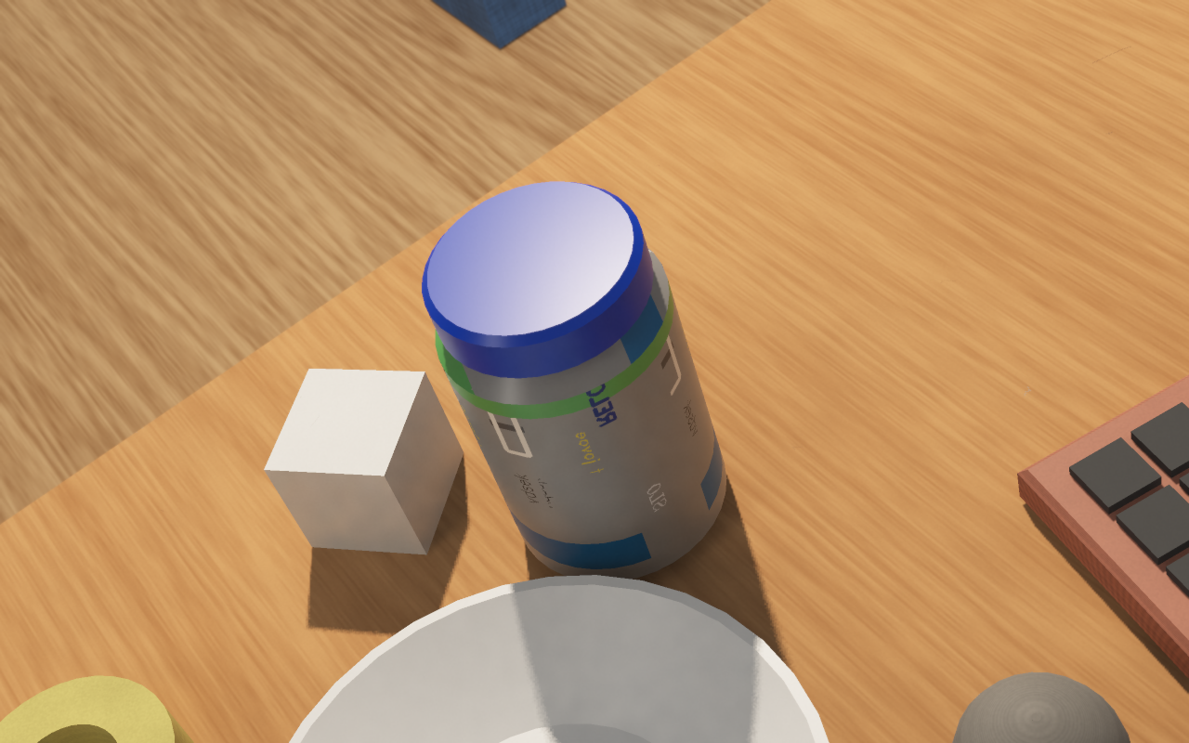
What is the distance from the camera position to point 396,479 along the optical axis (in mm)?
480

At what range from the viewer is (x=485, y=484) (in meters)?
0.512

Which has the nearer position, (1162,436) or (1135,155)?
(1162,436)

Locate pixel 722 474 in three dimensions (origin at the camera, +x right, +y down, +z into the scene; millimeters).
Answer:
(35, 28, 478)

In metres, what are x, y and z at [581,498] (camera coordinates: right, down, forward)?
(-0.003, 0.032, 0.442)

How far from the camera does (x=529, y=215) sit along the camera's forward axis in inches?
16.94

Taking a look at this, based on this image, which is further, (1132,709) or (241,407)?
(241,407)

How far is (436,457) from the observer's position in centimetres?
50.4

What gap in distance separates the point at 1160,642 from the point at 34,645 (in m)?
0.316

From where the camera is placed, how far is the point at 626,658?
0.444 metres

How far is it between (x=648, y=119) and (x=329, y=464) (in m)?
0.191

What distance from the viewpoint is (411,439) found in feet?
1.601

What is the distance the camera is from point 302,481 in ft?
1.592

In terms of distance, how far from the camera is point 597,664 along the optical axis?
17.58 inches

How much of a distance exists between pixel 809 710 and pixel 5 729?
0.721 ft

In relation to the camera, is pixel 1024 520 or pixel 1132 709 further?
pixel 1024 520

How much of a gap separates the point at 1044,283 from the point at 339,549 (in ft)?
0.724
